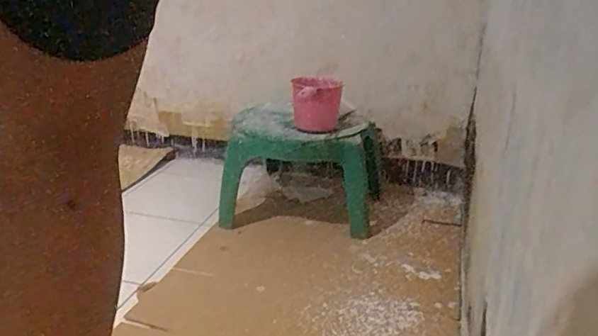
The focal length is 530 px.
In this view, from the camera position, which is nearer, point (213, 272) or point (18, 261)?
point (18, 261)

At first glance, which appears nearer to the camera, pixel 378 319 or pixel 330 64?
pixel 378 319

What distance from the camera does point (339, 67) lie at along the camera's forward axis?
5.069 feet

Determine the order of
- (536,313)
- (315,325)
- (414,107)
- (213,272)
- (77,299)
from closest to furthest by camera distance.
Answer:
(77,299) → (536,313) → (315,325) → (213,272) → (414,107)

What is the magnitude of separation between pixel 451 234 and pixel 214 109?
2.762ft

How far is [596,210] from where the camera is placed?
33.2cm

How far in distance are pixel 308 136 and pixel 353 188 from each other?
0.183 m

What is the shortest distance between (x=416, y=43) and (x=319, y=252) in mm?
650

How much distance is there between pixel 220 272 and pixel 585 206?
936 millimetres

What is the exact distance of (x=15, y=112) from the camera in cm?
30.7

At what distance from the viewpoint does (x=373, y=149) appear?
148.3 centimetres

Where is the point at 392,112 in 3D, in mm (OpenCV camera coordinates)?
(274, -162, 1539)

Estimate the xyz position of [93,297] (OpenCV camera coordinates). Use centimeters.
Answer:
(-11.5, 7.2, 29.3)

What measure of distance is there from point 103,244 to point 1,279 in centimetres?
5.6

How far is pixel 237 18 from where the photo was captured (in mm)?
1668

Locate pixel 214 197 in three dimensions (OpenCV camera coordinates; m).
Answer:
(-0.268, 0.093, 1.667)

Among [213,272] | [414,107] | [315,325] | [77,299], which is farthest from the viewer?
[414,107]

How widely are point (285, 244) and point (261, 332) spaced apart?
1.081 ft

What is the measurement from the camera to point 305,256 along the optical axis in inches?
49.76

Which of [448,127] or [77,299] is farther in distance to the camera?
[448,127]

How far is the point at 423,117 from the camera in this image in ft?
5.021

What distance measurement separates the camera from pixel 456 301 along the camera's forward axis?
1.075m

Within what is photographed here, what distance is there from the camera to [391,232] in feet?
4.448
